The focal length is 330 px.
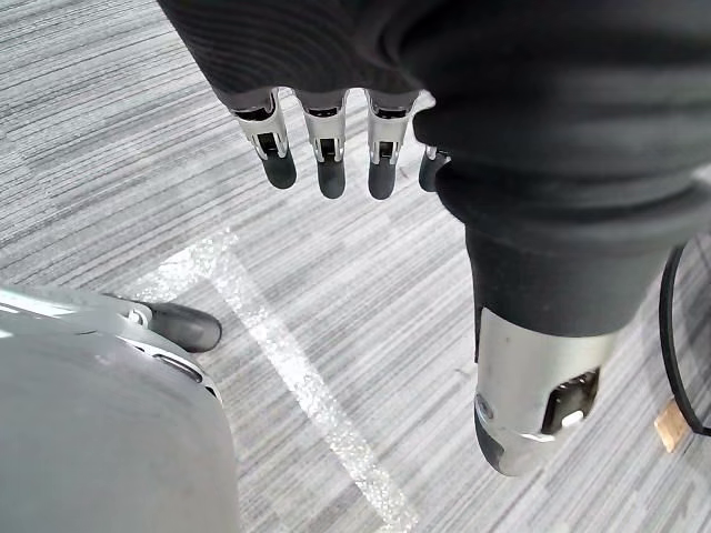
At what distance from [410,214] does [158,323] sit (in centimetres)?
44.8

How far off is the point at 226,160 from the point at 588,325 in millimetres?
567

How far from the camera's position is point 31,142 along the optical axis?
457 millimetres

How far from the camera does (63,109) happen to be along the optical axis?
0.471 meters

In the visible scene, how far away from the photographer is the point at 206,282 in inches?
20.24

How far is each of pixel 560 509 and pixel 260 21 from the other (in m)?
1.037

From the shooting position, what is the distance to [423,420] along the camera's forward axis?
648 millimetres

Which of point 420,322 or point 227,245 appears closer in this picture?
point 227,245

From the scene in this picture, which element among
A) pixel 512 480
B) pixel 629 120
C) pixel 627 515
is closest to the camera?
pixel 629 120

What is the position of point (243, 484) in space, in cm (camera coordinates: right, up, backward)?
(-19.0, -32.7, -52.8)

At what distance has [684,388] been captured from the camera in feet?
3.186

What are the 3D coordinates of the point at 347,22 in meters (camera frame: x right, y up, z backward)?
(-0.003, 0.049, -0.064)

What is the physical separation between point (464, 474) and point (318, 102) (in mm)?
749

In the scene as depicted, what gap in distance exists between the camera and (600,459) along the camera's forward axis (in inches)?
32.86

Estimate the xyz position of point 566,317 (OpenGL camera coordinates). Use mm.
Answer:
(40, -8, -67)

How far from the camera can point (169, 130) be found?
20.05 inches

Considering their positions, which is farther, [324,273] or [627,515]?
[627,515]

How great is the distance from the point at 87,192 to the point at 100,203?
0.022 metres

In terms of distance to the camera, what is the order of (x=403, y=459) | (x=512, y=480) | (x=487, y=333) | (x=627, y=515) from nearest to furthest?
(x=487, y=333)
(x=403, y=459)
(x=512, y=480)
(x=627, y=515)

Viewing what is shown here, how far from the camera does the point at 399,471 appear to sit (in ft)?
2.059

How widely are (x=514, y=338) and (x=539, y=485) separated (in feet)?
2.923

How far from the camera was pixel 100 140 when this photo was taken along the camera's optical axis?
0.482 m

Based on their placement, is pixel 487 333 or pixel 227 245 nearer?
pixel 487 333
